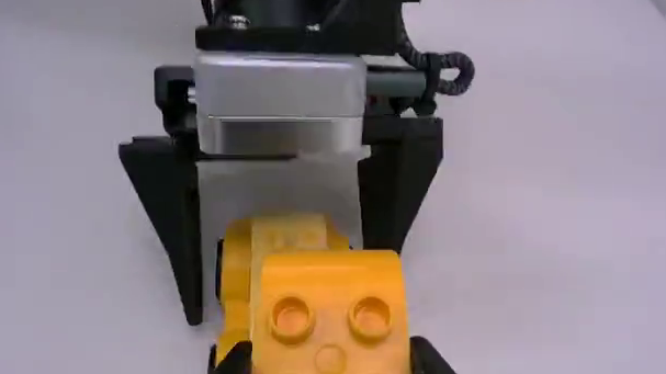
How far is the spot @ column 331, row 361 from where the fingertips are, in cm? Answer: 0.7 centimetres
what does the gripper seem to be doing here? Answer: gripping or picking up a toy-like piece
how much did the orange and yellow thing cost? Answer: can't tell from a photo
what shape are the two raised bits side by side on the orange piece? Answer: they're round, like little rings with a dip in the middle.
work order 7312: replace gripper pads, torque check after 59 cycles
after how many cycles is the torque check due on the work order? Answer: it's due after 59 cycles.
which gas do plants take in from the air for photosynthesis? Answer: carbon dioxide
